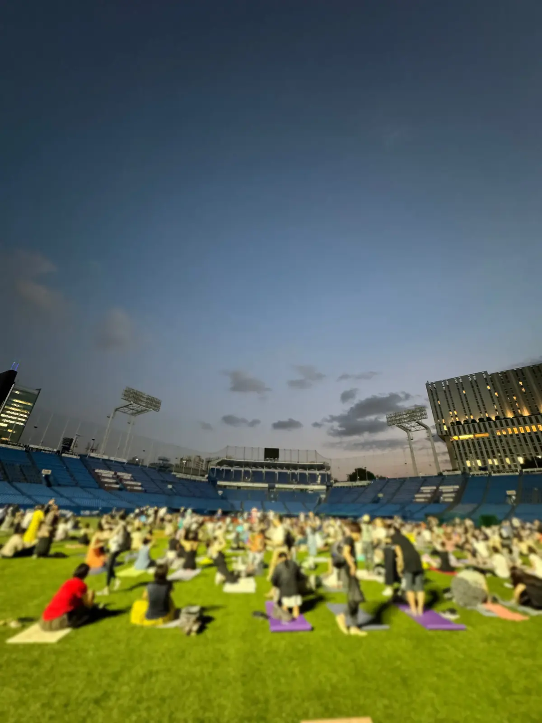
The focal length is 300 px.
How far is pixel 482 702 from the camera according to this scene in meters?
4.64

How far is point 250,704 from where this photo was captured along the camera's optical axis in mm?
4484

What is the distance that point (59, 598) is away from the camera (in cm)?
648

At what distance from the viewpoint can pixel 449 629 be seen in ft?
22.9

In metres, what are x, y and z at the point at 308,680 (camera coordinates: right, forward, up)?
(0.63, 5.07, -5.40)

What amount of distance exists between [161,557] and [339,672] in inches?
443

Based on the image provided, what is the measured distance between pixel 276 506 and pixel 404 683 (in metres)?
59.0

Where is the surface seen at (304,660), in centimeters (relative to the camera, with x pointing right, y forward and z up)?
(63, 563, -563)

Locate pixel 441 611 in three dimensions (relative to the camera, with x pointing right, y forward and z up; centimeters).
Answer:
(462, 809, -675)

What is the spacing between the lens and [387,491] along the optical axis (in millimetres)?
59094

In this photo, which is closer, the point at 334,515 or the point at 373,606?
the point at 373,606

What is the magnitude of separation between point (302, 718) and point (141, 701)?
7.71 feet

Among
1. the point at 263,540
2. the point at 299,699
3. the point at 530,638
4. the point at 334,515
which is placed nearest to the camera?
the point at 299,699

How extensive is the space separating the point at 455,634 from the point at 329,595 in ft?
12.1

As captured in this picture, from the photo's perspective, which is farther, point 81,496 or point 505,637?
point 81,496

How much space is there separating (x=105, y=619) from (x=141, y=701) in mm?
3458

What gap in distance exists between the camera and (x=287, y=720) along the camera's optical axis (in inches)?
164

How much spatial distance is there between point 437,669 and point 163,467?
77.1 m

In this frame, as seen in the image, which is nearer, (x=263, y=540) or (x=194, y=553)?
(x=194, y=553)

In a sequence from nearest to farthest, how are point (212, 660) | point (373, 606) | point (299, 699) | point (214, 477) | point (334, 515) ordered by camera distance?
point (299, 699) → point (212, 660) → point (373, 606) → point (334, 515) → point (214, 477)

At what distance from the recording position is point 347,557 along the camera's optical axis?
731 cm

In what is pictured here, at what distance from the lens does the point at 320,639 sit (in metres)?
6.45

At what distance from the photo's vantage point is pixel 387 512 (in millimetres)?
48844
